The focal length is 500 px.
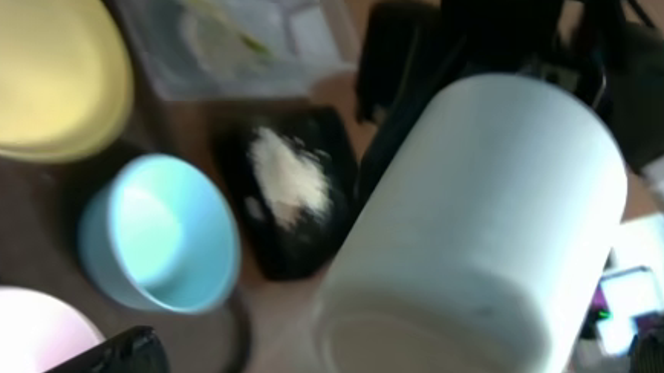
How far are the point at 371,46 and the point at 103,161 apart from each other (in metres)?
0.281

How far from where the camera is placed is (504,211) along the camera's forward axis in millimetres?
107

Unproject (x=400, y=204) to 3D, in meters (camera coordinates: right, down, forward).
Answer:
(0.016, 0.004, 0.116)

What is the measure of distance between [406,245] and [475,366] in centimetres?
2.8

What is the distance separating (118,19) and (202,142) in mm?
134

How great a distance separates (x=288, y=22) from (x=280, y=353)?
459 millimetres

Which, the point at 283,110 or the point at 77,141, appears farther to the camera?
the point at 283,110

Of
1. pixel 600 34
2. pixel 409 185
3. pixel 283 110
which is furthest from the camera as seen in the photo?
pixel 283 110

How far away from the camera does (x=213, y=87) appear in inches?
21.68

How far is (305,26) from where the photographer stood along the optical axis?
728mm

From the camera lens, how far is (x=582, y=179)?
11.7 centimetres

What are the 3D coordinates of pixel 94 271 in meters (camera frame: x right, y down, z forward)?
(-0.162, 0.058, 0.365)

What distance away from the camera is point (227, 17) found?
520 mm

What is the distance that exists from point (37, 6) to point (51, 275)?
0.201 m

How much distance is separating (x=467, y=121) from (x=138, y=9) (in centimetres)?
45.7

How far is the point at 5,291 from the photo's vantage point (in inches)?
10.78

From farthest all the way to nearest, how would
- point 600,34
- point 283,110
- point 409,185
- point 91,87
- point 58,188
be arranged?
point 283,110, point 91,87, point 58,188, point 600,34, point 409,185

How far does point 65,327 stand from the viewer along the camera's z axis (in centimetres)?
30.1

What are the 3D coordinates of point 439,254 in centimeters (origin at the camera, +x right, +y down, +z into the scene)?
(2.3, 1.4, 10.2)

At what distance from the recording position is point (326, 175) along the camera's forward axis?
2.287 feet

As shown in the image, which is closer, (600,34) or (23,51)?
(600,34)

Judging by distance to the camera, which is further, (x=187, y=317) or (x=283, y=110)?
(x=283, y=110)

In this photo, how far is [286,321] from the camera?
559 millimetres
